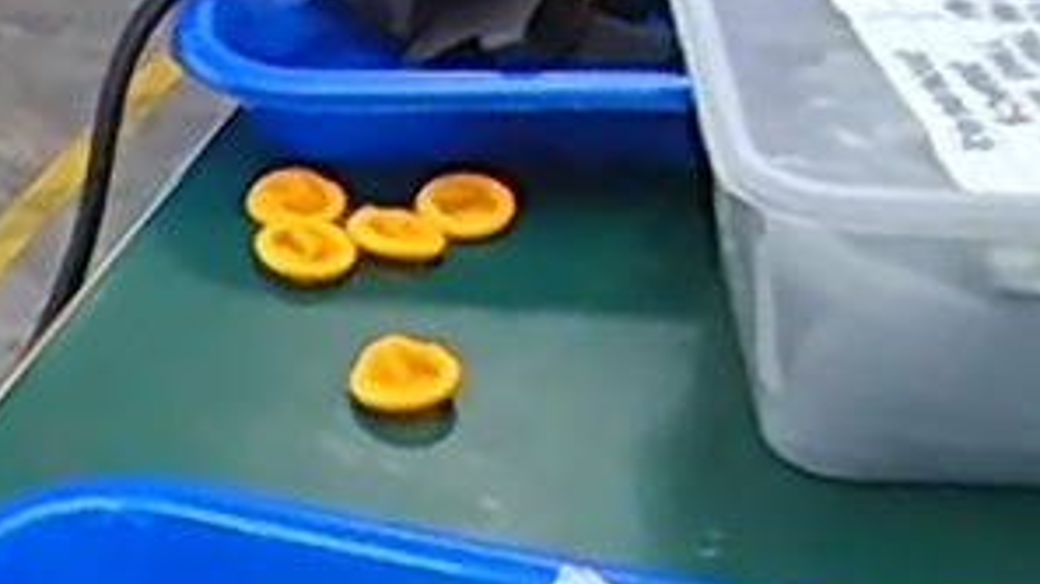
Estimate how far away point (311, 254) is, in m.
0.444
